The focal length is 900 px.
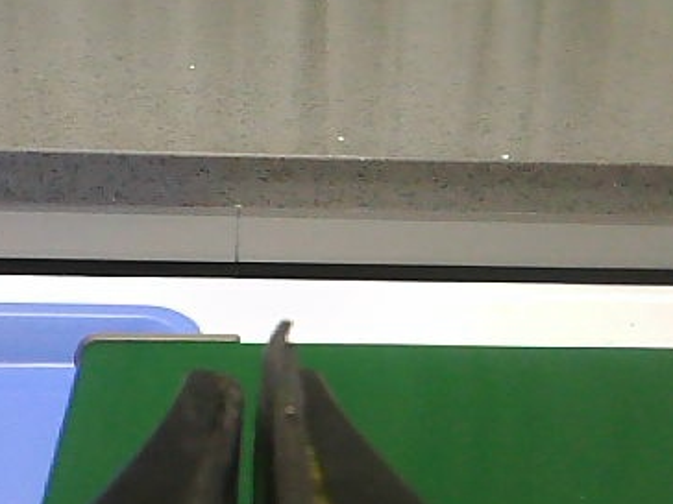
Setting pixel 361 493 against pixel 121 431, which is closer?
pixel 361 493

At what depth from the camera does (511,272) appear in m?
0.656

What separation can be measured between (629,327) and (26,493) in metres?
0.389

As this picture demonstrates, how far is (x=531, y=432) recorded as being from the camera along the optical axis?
402 millimetres

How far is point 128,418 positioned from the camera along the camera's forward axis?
0.392 metres

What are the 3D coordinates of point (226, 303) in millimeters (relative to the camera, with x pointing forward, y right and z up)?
(608, -74, -35)

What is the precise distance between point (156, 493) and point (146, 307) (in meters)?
0.460

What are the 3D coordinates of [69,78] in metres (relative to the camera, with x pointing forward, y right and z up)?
(0.709, -0.214, 0.139)

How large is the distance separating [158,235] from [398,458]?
297 millimetres

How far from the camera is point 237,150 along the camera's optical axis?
1.955ft

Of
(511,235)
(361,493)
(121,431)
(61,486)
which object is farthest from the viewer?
(511,235)

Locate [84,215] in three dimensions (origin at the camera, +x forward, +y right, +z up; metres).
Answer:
(0.606, -0.172, 0.025)

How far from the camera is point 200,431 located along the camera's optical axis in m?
0.098

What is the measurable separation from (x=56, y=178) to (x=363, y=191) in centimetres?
20.5

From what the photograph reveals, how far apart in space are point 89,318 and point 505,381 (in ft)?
0.785

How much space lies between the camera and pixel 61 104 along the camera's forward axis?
0.652 meters

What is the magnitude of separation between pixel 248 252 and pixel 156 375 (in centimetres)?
22.4

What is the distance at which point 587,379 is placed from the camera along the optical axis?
43.7 centimetres

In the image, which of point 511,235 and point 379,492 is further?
point 511,235

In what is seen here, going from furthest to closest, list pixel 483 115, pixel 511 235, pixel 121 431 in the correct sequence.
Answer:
pixel 483 115 → pixel 511 235 → pixel 121 431

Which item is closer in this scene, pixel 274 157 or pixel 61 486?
pixel 61 486

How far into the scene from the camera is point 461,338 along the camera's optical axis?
1.938 ft

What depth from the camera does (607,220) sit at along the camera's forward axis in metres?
0.635
